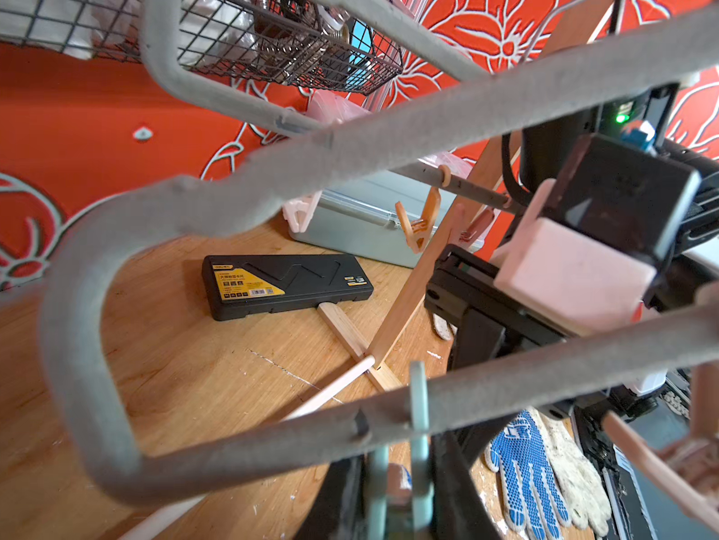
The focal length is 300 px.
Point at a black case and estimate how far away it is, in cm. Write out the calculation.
Position in the image: (285, 285)
Edges: (206, 290), (361, 266)
Apparent size = sqrt((361 - 206)^2 + (290 - 266)^2) = 157 px
Real size: about 24.7 cm
Distance from the camera = focal length * real size / apparent size = 300 * 24.7 / 157 = 47.2 cm
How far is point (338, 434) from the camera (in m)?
0.07
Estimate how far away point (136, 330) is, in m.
0.32
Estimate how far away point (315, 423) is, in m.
0.07
